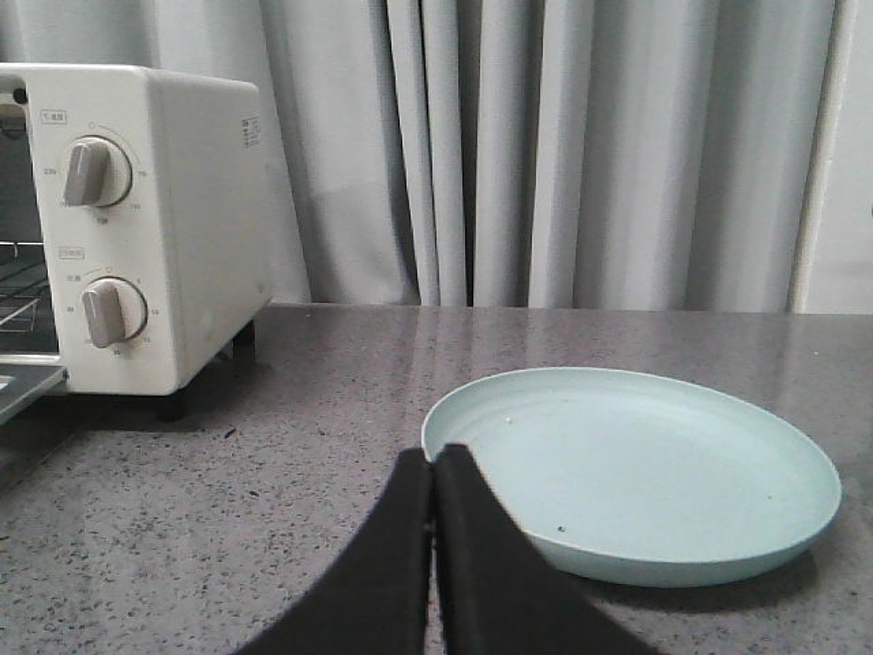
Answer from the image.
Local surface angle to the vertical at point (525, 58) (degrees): 3°
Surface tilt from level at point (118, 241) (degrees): 89°
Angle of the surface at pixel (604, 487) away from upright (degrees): 89°
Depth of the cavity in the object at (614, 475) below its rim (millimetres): 23 millimetres
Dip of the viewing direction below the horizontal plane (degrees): 17°
